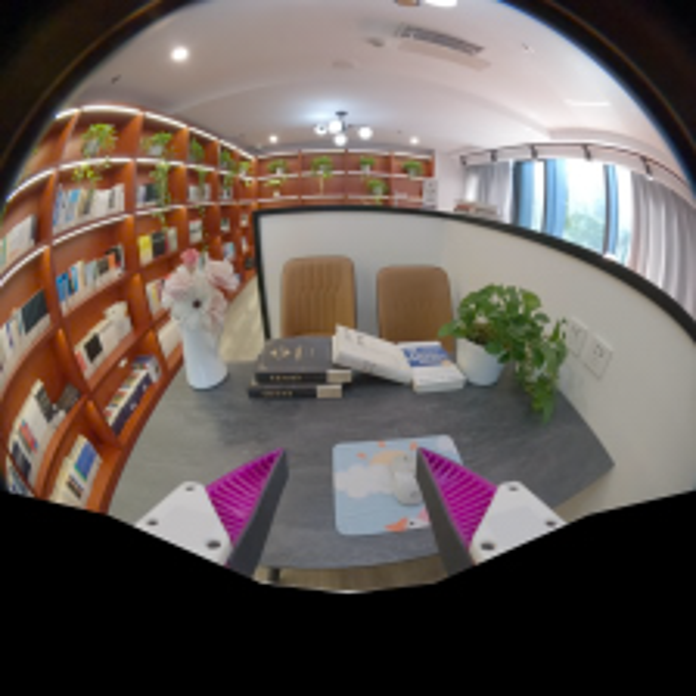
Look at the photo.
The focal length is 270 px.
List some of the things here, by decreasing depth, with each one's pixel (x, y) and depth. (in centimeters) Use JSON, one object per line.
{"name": "potted green plant", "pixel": [321, 169], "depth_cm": 389.7}
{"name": "potted green plant", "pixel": [365, 163], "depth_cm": 388.0}
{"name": "potted green plant", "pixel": [414, 169], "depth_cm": 386.5}
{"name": "grey curtain", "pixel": [492, 184], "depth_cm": 310.8}
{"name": "brown chair", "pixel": [318, 296], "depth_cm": 149.2}
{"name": "brown chair", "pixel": [411, 299], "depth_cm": 127.6}
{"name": "white book", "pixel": [433, 368], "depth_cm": 71.8}
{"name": "black book", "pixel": [309, 358], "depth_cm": 69.0}
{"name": "white book", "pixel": [355, 349], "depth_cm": 68.0}
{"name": "white flower vase", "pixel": [483, 368], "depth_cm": 65.8}
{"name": "white flower vase", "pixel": [203, 365], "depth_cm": 65.5}
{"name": "black book", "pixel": [259, 389], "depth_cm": 64.2}
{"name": "potted green plant", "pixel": [492, 327], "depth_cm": 64.0}
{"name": "white wall socket", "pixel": [576, 334], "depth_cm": 56.9}
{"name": "pink artificial flower", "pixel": [187, 259], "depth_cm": 49.7}
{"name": "blue mouse pad", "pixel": [365, 501], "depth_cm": 41.3}

